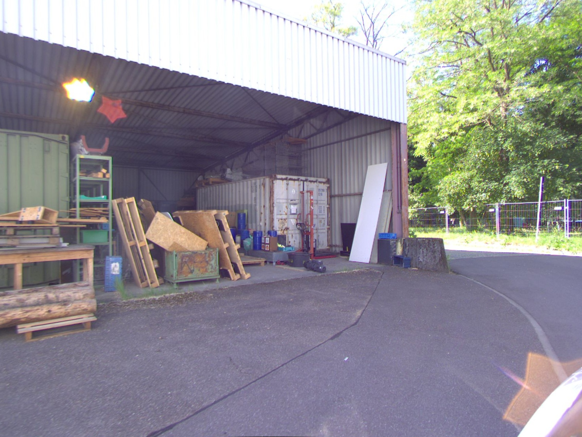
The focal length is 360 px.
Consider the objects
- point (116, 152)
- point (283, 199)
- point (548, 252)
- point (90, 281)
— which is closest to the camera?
point (90, 281)

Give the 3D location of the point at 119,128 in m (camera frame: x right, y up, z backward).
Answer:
(-6.67, 3.36, -13.70)

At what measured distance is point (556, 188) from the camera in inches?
747

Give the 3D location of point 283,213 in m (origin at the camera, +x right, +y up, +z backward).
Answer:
(-0.24, 0.15, -11.51)

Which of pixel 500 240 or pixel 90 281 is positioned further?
pixel 500 240

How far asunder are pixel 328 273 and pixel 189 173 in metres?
15.2

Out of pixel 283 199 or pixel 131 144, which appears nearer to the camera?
pixel 283 199

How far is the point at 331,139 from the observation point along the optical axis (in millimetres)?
12958

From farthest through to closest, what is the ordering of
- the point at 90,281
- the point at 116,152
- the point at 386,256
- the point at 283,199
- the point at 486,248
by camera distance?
the point at 116,152 → the point at 486,248 → the point at 283,199 → the point at 386,256 → the point at 90,281

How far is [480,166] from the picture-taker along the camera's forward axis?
20589 mm

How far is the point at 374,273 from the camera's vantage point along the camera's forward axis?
8.61m

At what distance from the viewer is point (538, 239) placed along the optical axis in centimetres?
1637

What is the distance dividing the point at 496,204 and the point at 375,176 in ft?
43.6

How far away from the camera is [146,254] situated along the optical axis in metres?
7.92

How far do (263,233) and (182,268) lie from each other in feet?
16.5

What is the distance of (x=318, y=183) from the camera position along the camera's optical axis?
12333 millimetres

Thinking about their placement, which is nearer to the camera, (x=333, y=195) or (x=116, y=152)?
(x=333, y=195)

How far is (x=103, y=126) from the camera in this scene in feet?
43.8

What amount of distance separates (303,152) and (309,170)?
0.73m

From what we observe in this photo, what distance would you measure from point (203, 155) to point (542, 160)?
53.1 feet

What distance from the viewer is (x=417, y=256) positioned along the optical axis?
9.69m

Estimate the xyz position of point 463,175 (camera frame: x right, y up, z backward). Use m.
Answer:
(9.54, 2.29, -20.50)

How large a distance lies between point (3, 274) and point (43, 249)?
1642 millimetres
